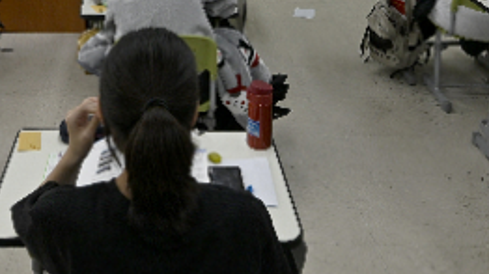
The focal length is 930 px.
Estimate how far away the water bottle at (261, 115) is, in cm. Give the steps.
Opposite edges: (260, 80), (259, 150)
Physical size ≈ 19.1 cm
Apparent size = √((260 − 259)² + (150 − 80)²) = 70 px
Distance from the camera = focal length × physical size / apparent size = 930 × 19.1 / 70 = 253.8 cm
